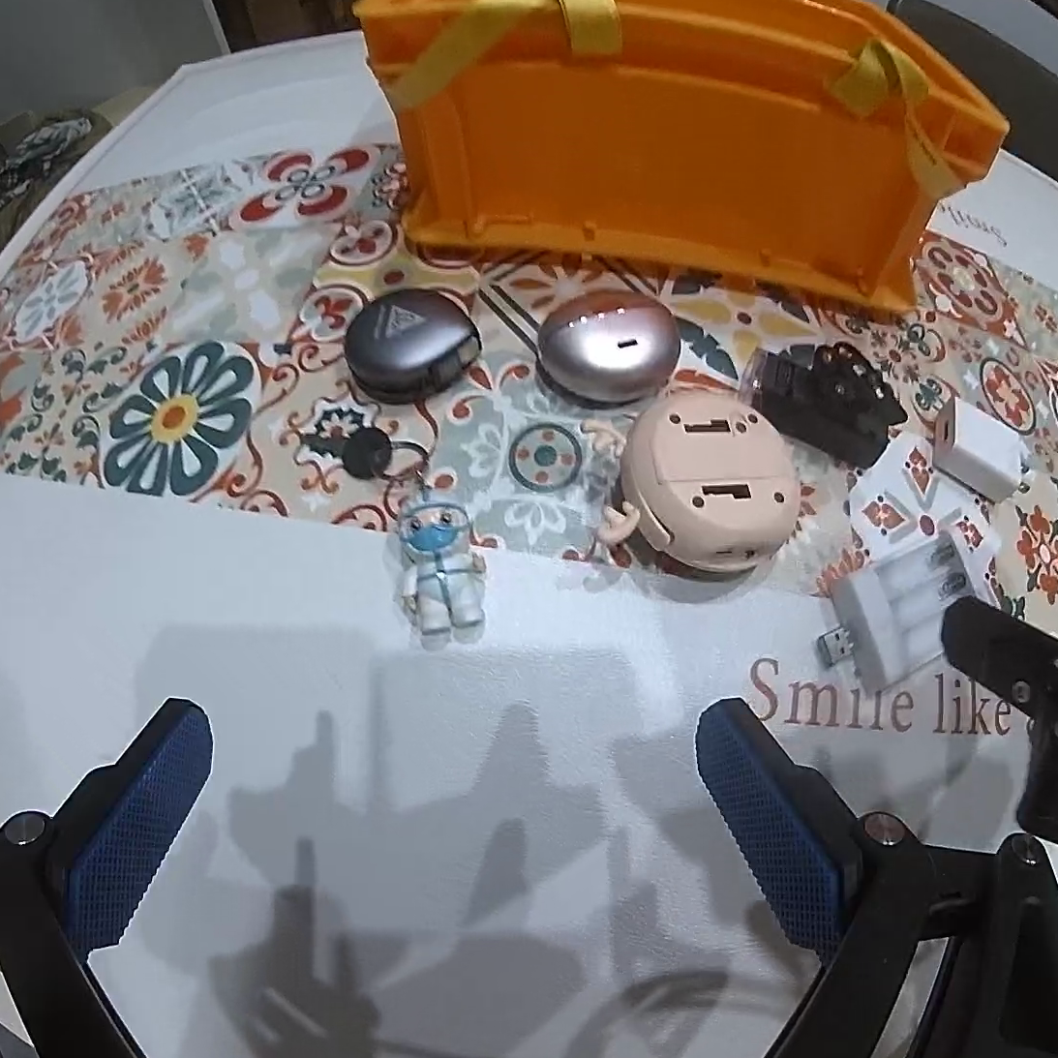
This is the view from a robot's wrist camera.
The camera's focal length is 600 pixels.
### The orange basket near (665, 140) stays put; if you carried the dark earbud case near (408, 344) there, would you move it right or left across the image?
right

### Left or right: which way does the white battery holder near (907, 607) travel to reach the beige round toy in this shot?
left

### The silver case near (609, 346) is the destination. Which way should the dark earbud case near (408, 344) be pushed: left or right?
right

### When the silver case near (609, 346) is moved to the orange basket near (665, 140), is the motion up or down in the image?
up

### Based on the image, is the dark earbud case near (408, 344) more than 3 centimeters across? (Y/N)
Y

### Moving the silver case near (609, 346) toward the white battery holder near (907, 607): up or down, as seen in the picture?
down

